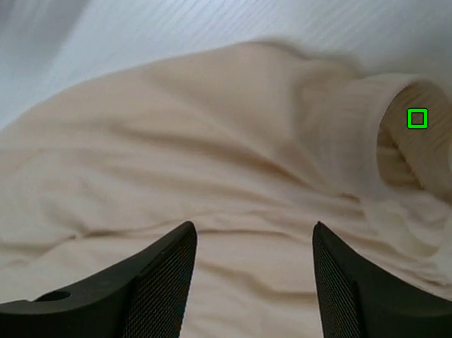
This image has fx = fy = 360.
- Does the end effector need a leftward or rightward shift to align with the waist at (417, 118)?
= right
